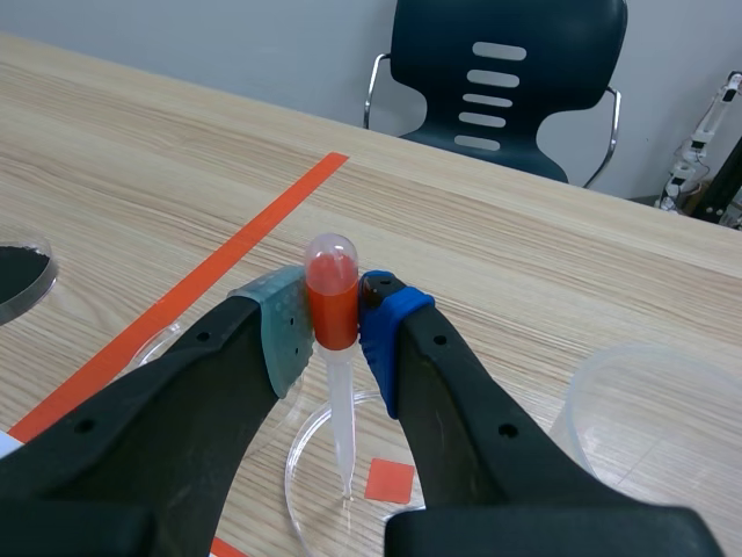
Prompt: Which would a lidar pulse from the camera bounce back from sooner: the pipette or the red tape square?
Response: The pipette.

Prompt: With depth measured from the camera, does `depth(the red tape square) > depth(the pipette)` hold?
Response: Yes.

